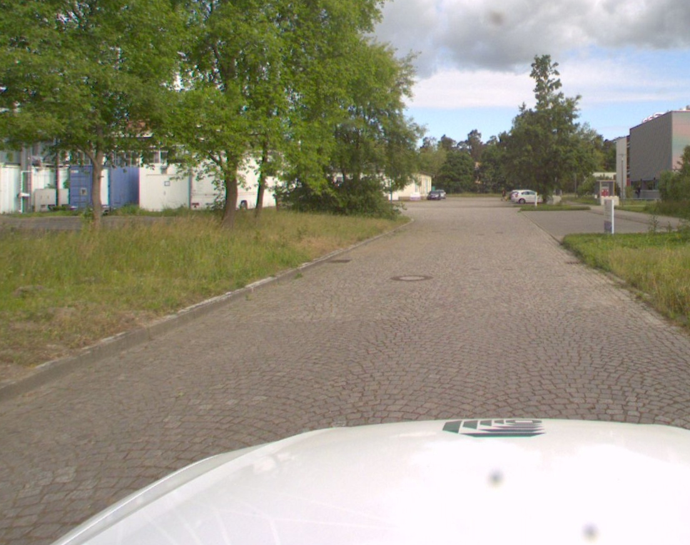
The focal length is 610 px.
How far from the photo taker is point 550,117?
5300 cm

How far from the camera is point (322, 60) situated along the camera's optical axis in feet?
61.7

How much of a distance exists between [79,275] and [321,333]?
422 cm

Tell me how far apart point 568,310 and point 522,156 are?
46895 millimetres

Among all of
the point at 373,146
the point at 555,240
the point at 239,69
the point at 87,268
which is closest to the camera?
the point at 87,268

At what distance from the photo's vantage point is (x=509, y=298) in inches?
338

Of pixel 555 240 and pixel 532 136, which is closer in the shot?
pixel 555 240

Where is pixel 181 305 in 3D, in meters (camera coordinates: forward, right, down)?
(8.70, -1.98, 0.37)

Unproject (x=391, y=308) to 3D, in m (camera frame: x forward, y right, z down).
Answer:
(8.47, 0.72, 0.48)

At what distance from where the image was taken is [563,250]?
15673mm

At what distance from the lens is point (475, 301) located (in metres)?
8.46

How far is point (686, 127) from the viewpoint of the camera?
49.3 metres

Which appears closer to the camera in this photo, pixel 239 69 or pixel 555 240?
pixel 555 240

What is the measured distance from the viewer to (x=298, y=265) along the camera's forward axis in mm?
12800

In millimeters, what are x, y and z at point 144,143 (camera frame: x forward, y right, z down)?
(17571, -5089, -3479)

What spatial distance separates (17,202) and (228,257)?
108 ft

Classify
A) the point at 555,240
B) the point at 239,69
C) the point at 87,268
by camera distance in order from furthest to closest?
the point at 239,69, the point at 555,240, the point at 87,268

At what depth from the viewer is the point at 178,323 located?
26.6 ft

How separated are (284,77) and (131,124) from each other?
14.0 ft

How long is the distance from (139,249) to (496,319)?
6888 millimetres

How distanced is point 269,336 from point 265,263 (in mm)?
5254

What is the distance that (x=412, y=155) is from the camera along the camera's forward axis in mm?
28131
